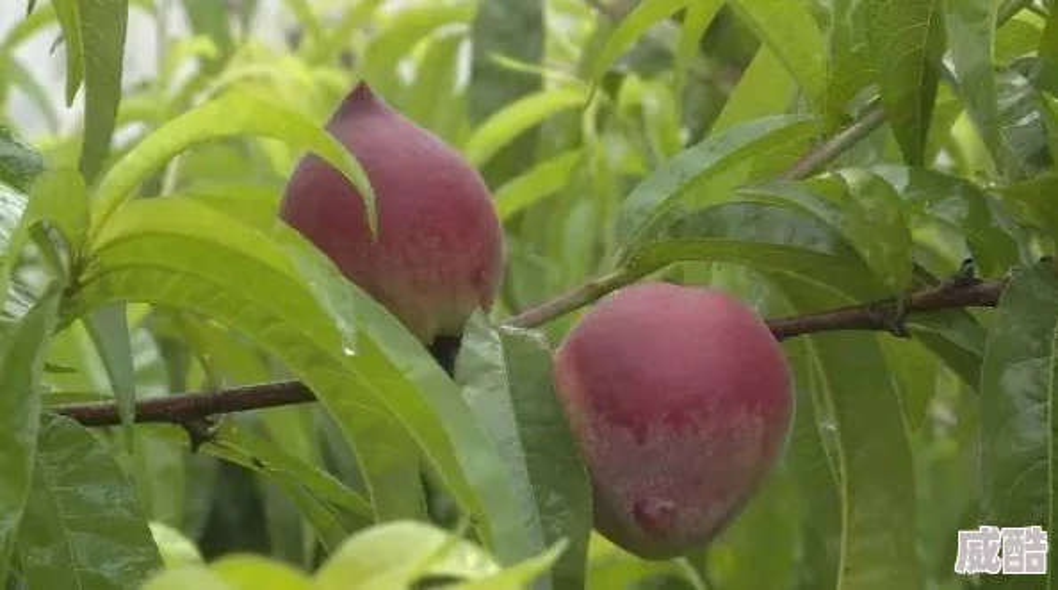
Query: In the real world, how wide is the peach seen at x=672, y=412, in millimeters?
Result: 56
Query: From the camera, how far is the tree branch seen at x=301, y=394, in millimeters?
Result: 625
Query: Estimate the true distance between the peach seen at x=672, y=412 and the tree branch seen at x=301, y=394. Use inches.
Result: 3.7
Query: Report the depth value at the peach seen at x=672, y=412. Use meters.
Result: 0.603
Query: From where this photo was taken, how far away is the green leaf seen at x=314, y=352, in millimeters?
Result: 589
